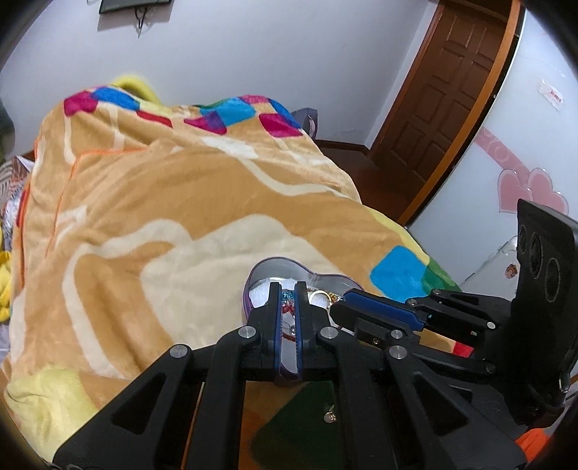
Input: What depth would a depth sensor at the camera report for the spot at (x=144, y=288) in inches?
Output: About 5.8 in.
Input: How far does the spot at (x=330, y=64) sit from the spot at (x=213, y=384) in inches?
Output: It's about 68.1 in.
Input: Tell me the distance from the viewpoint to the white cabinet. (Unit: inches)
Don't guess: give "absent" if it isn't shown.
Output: absent
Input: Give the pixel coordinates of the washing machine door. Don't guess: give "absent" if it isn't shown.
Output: absent
